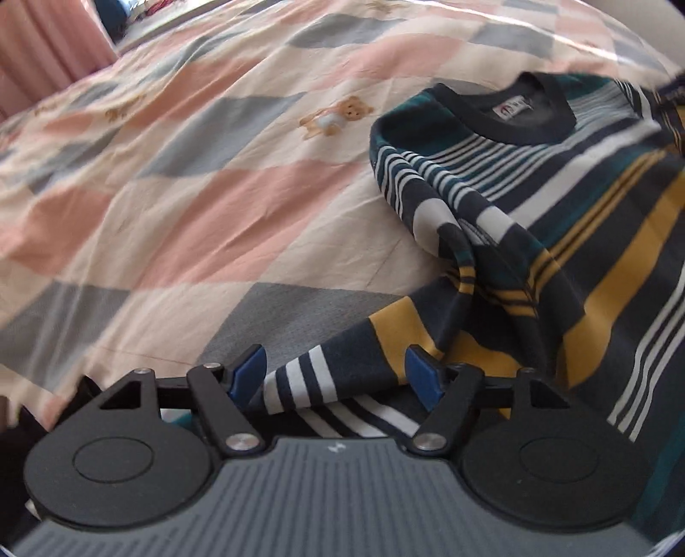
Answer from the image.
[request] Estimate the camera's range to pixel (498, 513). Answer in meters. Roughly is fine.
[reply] About 0.04 m from the camera.
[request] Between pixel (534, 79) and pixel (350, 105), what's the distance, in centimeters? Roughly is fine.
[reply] It comes to 22 cm.
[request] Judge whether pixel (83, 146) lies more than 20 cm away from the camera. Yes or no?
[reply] Yes
